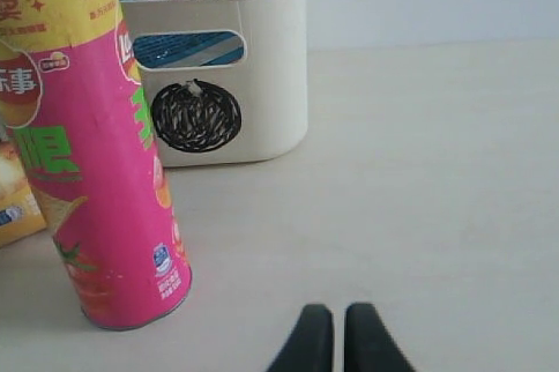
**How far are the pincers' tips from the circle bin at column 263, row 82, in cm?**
33.2 centimetres.

